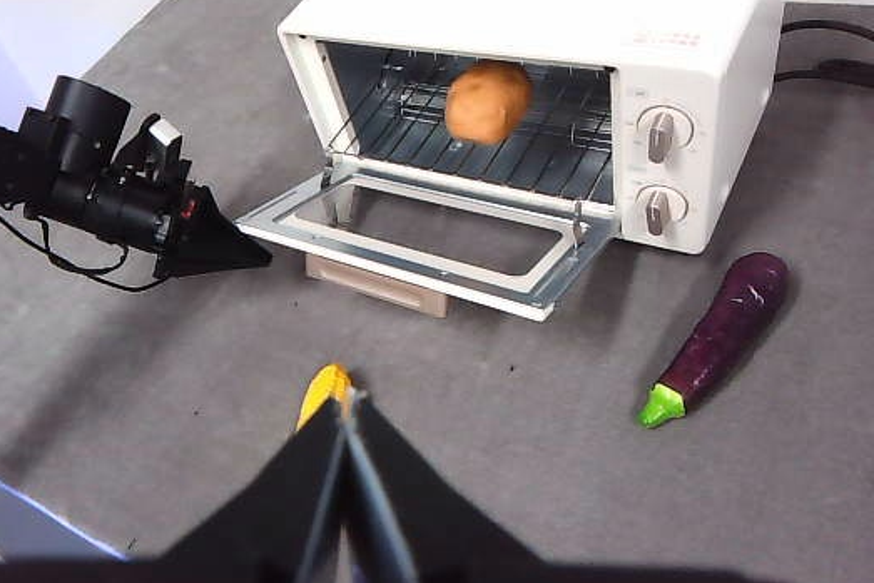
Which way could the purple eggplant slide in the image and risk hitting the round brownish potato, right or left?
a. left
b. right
a
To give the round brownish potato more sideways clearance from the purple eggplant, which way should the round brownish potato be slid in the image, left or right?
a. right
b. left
b
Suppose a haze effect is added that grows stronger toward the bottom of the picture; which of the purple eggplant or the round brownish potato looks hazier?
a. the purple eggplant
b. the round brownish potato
a
